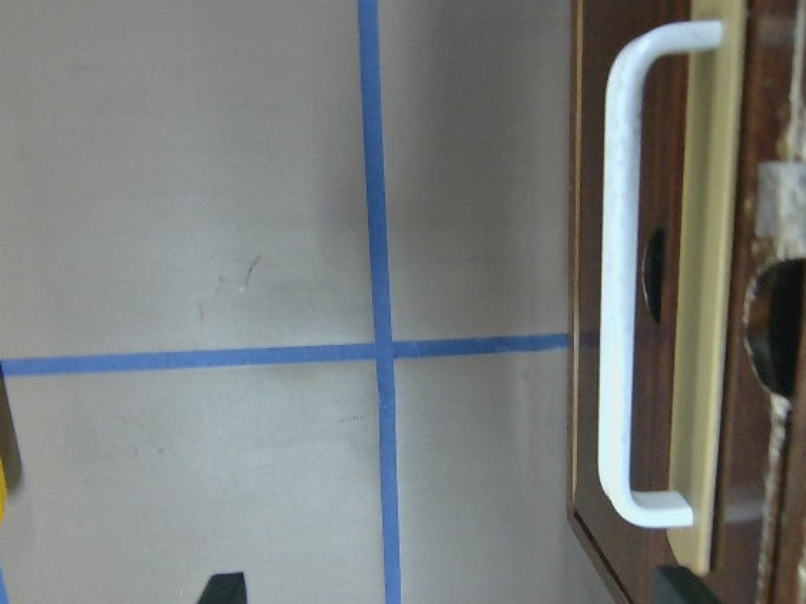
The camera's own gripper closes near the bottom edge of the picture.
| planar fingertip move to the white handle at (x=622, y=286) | Right by 6.3 cm, up by 7.0 cm. |
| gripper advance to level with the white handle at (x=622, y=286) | 6.9 cm. |
